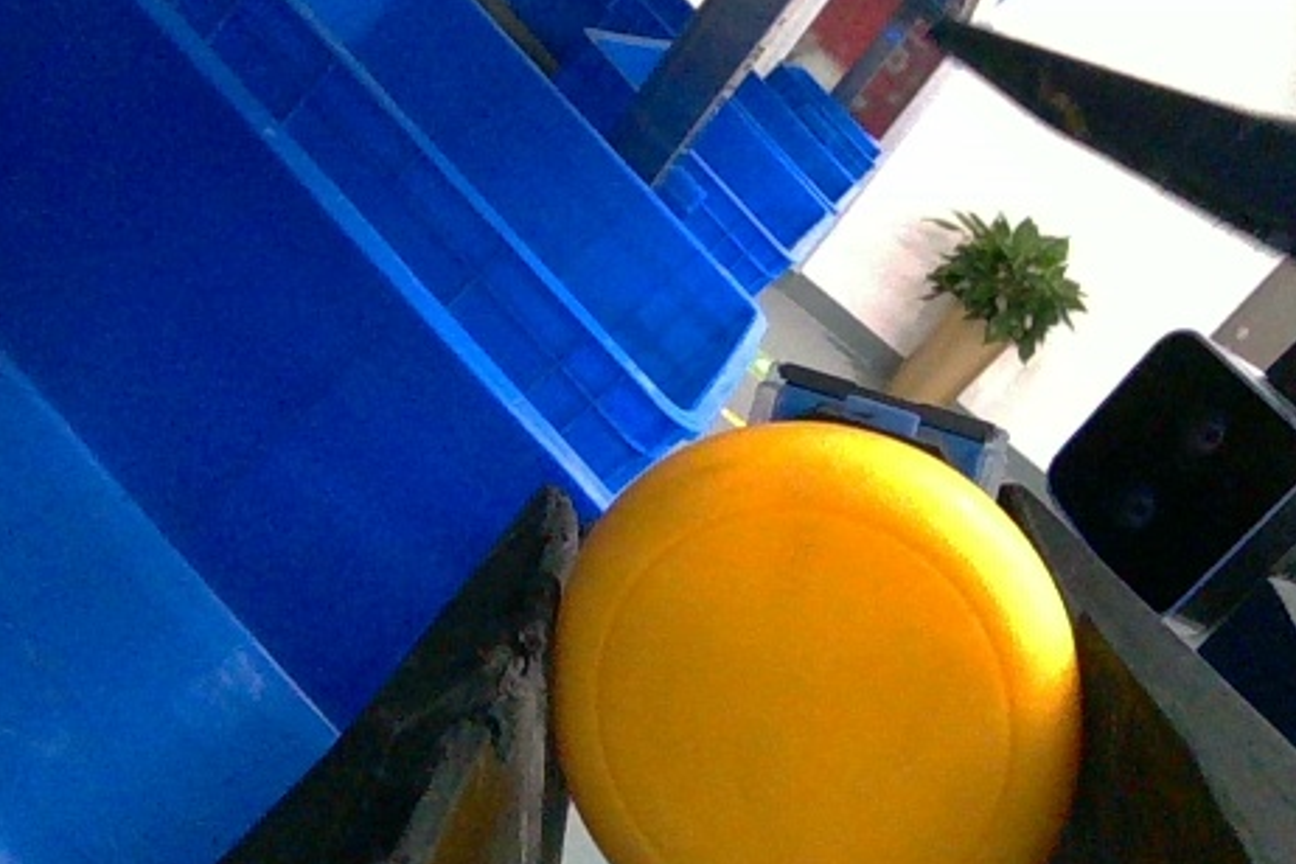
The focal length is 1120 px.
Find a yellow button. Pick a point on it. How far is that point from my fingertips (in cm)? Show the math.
Where the fingertips would meet: pixel (763, 513), depth ≈ 10.2 cm
Yellow button: pixel (817, 680), depth ≈ 7.8 cm
Forward = object depth - fingertip depth = 7.8 - 10.2 = -2.4 cm
Right of the fingertips ≈ 0.2 cm
Down from the fingertips ≈ 0.7 cm
Straight-line distance = √(forward² + right² + down²) = √((-2.4)² + 0.2² + 0.7²) = 2.5 cm
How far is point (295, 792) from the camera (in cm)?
6.4
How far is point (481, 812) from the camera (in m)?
0.068
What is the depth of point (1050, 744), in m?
0.078
